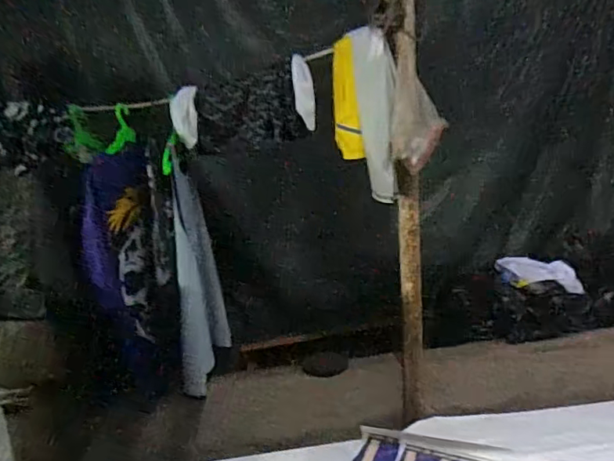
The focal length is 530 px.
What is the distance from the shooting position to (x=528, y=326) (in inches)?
74.20

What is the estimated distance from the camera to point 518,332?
187.8cm

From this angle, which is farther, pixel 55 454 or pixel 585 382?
pixel 585 382

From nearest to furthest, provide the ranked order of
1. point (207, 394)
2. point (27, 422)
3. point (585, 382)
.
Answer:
1. point (27, 422)
2. point (207, 394)
3. point (585, 382)

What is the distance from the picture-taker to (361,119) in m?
1.450

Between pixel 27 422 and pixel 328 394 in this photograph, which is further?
pixel 328 394

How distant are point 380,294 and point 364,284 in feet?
0.190

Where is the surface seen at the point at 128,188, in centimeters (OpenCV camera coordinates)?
(-48.8, -11.4, 144.3)

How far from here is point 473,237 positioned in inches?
83.52

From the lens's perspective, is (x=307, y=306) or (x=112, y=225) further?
(x=307, y=306)

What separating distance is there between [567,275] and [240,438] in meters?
1.278

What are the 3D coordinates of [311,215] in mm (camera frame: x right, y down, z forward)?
(13, -47, 1619)

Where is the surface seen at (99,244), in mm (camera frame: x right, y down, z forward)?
(-546, 36, 1393)

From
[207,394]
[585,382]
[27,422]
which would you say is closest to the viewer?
[27,422]

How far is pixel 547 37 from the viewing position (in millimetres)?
1966

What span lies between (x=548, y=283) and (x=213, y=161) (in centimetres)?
126.4

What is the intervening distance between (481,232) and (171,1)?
140.8 centimetres

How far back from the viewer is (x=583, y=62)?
1.958 m

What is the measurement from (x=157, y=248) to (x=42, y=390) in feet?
1.535

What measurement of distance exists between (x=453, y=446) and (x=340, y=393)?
61.2 centimetres

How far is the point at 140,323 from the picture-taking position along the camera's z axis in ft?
5.024

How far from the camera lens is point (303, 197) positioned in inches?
62.65

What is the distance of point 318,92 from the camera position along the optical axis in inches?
57.82
